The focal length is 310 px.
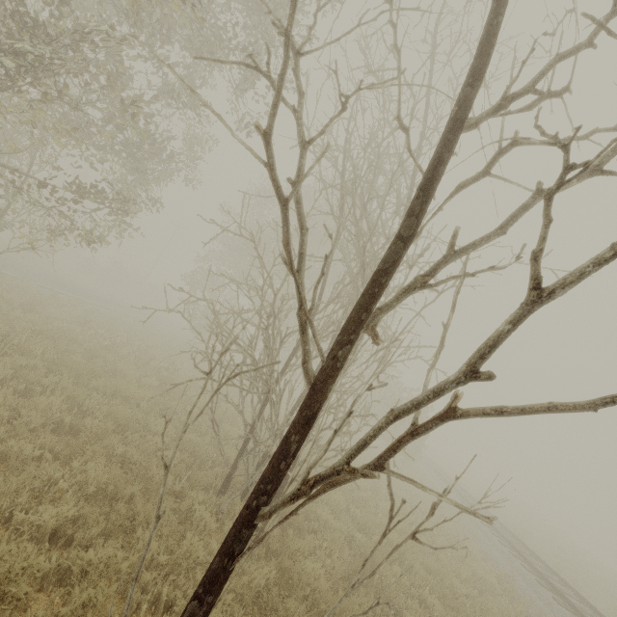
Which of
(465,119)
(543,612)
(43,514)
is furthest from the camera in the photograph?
(543,612)

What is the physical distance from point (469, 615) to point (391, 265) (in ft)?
29.9

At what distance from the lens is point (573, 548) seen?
25.6m

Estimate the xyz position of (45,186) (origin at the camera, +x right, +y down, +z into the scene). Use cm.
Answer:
(-616, -286, 723)

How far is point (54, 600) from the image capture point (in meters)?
3.37

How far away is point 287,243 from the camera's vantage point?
2137 millimetres

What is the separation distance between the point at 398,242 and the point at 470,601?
1035 cm

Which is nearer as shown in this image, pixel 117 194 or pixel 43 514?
pixel 43 514

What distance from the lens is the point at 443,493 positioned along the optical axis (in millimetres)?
3064

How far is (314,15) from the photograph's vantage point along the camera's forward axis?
3.12 meters

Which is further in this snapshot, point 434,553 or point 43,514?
point 434,553

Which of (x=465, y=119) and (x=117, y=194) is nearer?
(x=465, y=119)

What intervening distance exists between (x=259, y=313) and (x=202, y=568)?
13.5 ft

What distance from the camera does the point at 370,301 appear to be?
2.02 meters

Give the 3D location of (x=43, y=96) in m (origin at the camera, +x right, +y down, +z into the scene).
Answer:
(-4.67, -3.74, 5.45)

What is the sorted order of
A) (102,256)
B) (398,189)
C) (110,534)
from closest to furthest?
(110,534)
(398,189)
(102,256)

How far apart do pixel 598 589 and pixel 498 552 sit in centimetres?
941

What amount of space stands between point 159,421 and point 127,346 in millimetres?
7778

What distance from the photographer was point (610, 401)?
4.10 ft

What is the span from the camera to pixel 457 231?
2139mm

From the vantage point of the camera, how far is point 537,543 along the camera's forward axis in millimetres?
19469

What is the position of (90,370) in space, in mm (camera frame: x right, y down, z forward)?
(-6365, 1812, 8992)
